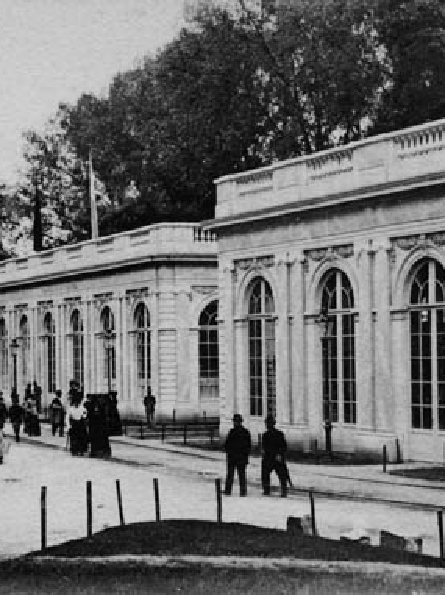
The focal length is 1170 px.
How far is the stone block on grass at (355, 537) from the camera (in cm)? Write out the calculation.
Edges: (340, 535), (371, 540)
Physical span ≈ 37.4 cm
Span in the image = √((371 - 340)² + (540 - 535)²) = 31 px
Depth = focal length · physical span / span in the image = 1170 · 37.4 / 31 = 1411.5 cm
